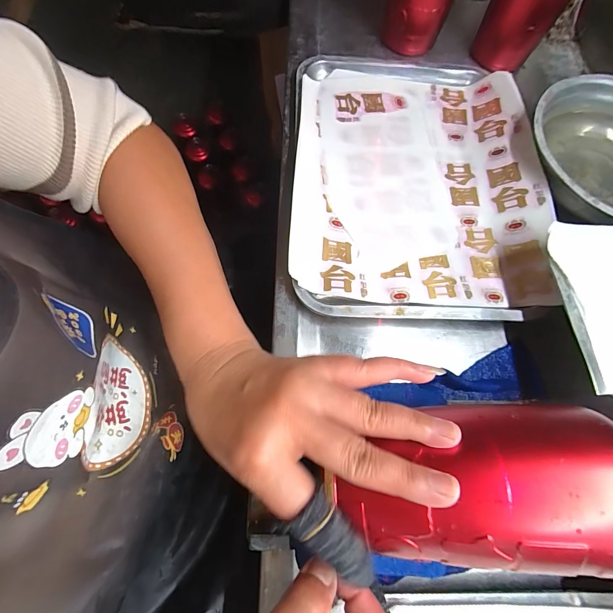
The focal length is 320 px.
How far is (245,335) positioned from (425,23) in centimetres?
45.6

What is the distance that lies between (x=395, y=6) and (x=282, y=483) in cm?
54.2

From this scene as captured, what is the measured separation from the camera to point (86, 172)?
0.774ft

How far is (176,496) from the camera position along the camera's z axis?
11.13 inches

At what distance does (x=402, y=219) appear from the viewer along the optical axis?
0.351 meters

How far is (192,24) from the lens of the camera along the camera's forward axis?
144.1cm

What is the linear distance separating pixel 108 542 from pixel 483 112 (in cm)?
53.9

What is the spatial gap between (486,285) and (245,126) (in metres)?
0.900

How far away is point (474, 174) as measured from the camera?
1.238 feet

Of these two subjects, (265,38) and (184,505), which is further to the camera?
(265,38)

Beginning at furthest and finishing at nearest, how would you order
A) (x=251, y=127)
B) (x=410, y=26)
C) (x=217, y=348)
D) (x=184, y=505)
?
1. (x=251, y=127)
2. (x=410, y=26)
3. (x=184, y=505)
4. (x=217, y=348)

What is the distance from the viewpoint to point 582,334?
256 mm

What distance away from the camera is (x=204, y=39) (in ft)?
4.547

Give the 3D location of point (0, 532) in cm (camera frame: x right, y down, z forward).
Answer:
(-14.1, 10.4, 14.9)

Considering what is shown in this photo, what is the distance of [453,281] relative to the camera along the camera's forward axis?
32.7 cm

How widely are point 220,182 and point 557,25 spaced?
2.516 ft

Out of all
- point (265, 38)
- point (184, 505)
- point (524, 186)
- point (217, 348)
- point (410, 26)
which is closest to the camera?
point (217, 348)

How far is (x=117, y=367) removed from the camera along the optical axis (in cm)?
24.3

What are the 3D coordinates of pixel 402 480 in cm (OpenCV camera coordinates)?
(4.6, 8.3, 15.5)

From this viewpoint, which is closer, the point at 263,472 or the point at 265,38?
the point at 263,472

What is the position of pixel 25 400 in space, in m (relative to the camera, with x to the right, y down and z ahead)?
(-0.126, 0.042, 0.145)

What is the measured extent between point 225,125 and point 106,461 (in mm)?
994

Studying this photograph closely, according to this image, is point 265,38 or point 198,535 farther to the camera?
point 265,38
